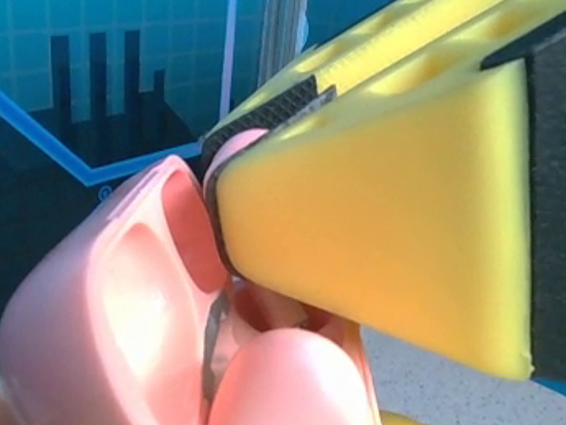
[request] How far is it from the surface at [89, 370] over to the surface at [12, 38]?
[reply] About 569 mm
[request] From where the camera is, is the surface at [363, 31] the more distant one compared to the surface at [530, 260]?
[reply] Yes
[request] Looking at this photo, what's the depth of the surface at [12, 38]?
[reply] About 545 mm
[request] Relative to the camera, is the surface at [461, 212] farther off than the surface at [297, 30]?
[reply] No
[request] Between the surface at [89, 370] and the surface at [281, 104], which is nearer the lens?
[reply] The surface at [89, 370]
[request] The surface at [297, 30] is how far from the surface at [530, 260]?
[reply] About 765 mm
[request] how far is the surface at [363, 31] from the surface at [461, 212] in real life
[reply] About 58 mm
